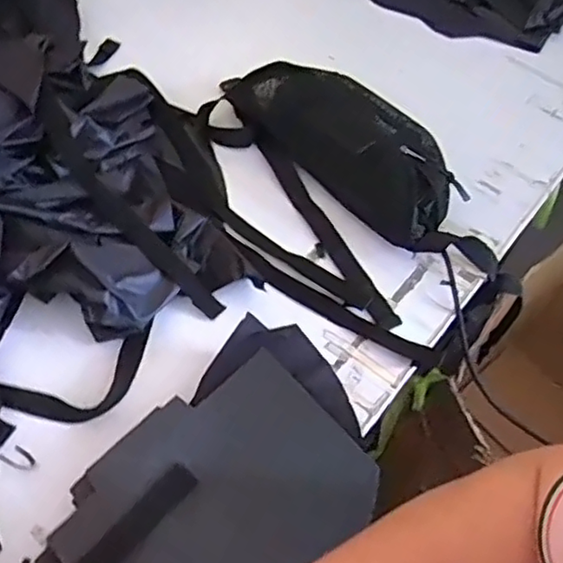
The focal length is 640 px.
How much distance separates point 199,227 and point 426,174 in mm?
233

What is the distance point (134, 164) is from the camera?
2.104ft

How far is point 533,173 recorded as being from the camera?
76.5 cm

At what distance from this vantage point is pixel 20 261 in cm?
54.0

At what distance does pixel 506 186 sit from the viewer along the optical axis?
744 millimetres

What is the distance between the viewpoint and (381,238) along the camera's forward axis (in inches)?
26.20

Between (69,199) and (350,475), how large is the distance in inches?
13.77

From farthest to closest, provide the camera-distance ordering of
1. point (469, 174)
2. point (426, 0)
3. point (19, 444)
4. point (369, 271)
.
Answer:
point (426, 0) > point (469, 174) > point (369, 271) > point (19, 444)

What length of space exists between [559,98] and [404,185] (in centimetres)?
34.0

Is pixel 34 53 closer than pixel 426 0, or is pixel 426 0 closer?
pixel 34 53

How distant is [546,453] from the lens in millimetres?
393

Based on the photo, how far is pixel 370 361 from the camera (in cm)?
59.1

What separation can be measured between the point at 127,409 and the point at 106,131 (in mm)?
271

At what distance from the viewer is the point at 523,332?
1.41 m

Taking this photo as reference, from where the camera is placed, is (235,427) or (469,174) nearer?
(235,427)

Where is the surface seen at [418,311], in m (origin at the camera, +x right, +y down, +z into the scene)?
(0.134, 0.029, 0.631)

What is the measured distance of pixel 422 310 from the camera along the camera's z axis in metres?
0.63

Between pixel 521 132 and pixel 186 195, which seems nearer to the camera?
pixel 186 195

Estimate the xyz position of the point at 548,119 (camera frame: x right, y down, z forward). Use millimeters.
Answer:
(342, -209, 831)

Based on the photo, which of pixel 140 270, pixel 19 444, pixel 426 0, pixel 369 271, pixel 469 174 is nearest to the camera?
pixel 19 444

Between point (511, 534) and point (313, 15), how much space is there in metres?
0.83

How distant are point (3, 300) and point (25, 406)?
0.312 feet

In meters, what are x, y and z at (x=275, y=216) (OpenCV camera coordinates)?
(-0.007, -0.069, 0.674)
